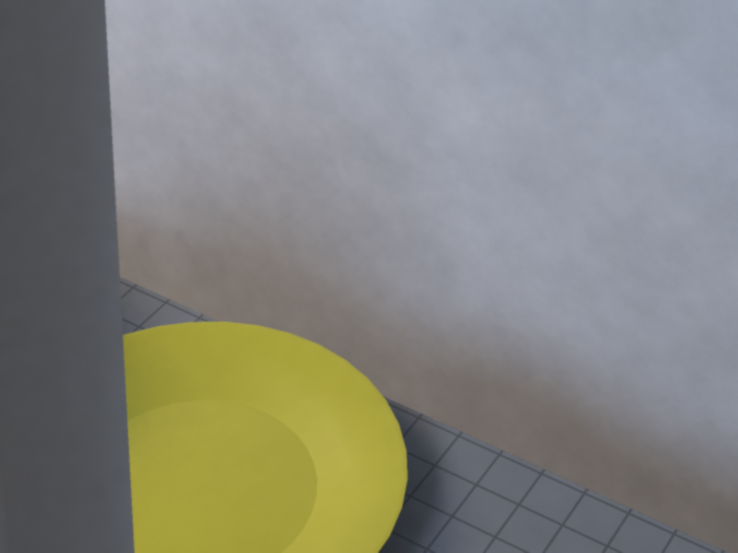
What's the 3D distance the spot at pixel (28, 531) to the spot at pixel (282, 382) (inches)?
24.5

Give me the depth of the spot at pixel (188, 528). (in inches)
32.1

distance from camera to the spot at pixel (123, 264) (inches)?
53.7

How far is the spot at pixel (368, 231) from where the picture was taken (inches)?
45.4

